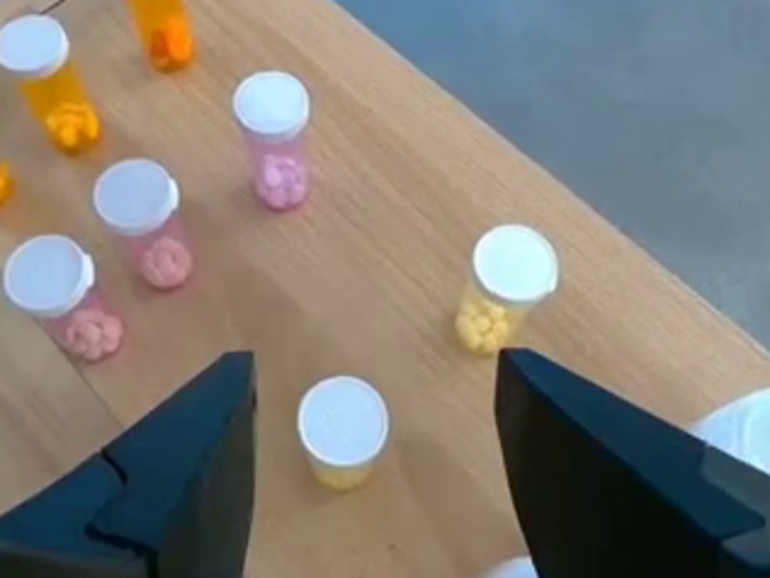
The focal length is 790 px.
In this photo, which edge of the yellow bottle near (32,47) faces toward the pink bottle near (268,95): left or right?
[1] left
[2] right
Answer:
[2] right
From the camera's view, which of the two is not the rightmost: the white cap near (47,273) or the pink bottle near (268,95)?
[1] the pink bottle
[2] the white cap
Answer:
[2] the white cap
